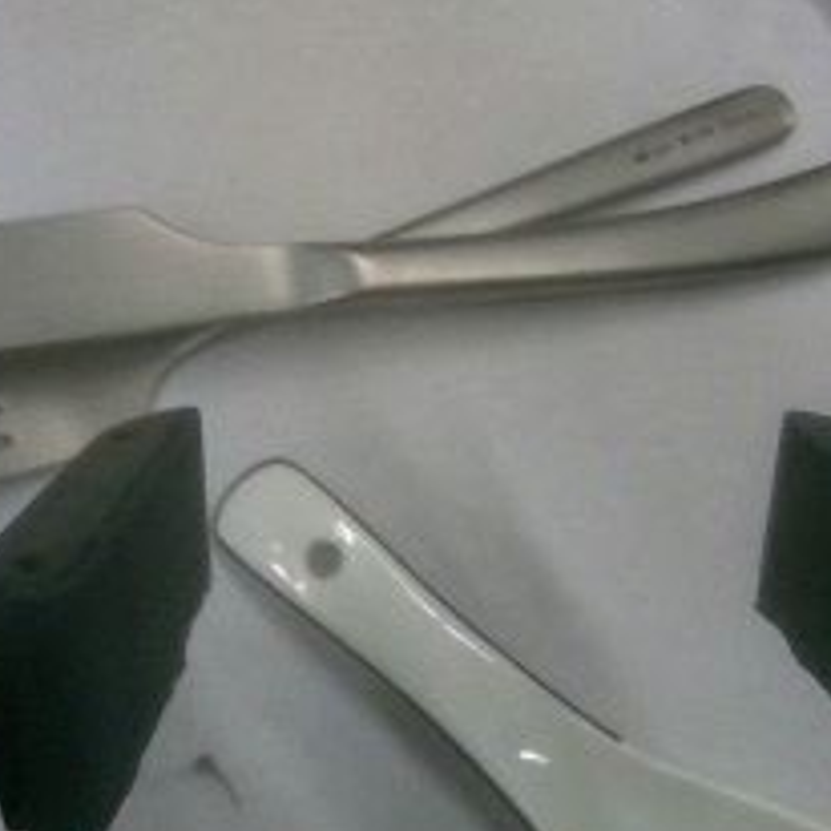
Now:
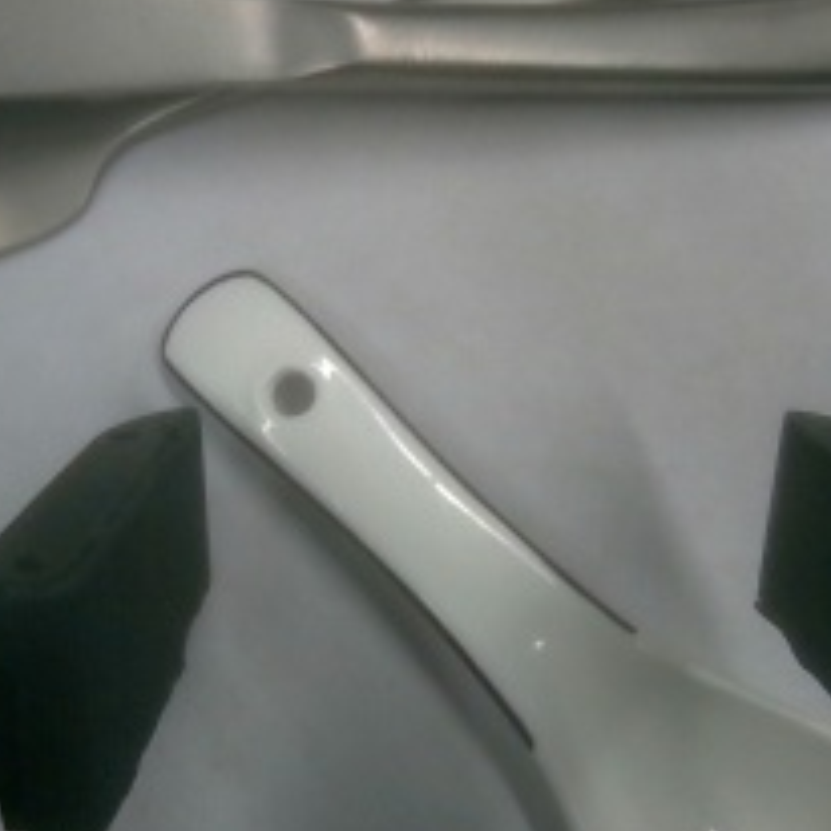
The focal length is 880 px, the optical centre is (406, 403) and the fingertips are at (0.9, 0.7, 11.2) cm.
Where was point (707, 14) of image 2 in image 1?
[632, 225]
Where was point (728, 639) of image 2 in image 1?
[702, 740]
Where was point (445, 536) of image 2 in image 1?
[454, 667]
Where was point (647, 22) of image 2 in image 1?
[585, 236]
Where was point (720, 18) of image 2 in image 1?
[642, 227]
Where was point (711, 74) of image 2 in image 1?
[642, 271]
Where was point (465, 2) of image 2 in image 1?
[435, 234]
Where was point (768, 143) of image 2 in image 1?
[694, 320]
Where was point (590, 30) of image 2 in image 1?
[541, 246]
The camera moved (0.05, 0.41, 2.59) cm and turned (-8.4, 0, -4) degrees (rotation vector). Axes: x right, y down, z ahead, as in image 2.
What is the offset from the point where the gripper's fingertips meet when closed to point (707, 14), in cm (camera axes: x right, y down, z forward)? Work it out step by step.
Match in image 1: (632, 225)
Lens distortion: small
Corrected for the turn = (632, 225) rotated by (8.4, 0, 4) degrees = (658, 103)
Disparity in y = 103 − 14 = 89 px
Pixels from centre = 103 − 403 = -300 px
Depth = (focal length × move down − pixels from centre × move ahead) / disparity = (880 × 0.41 − (-300) × 2.59) / 89 = (360.8 − (-777)) / 89 = 1137.8 / 89 = 12.8 cm
Right of the camera = (x − centre x) × depth / focal length = (707 − 406) × 12.8 / 880 = 4.4 cm
Down from the camera = (y − centre y) × depth / focal length = (14 − 403) × 12.8 / 880 = -5.7 cm
From the fingertips = (right, down, depth) − fingertips = (4.4, -5.7, 12.8) − (0.9, 0.7, 11.2) = (3.5, -6.4, 1.6) cm
Between the fingers? no
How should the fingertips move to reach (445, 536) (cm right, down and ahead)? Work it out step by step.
Match in image 1: (454, 667)
Lens distortion: small
Corrected for the turn = (454, 667) rotated by (8.4, 0, 4) degrees = (439, 534)
Disparity in x = 439 − 445 = -6 px, too small to triangulate
Depth ≈ 10.8 cm
Right of the camera = (x − centre x) × depth / focal length = (445 − 406) × 10.8 / 880 = 0.5 cm
Down from the camera = (y − centre y) × depth / focal length = (536 − 403) × 10.8 / 880 = 1.6 cm
From the fingertips = (right, down, depth) − fingertips = (0.5, 1.6, 10.8) − (0.9, 0.7, 11.2) = (-0.4, 0.9, -0.4) cm
Between the fingers? yes
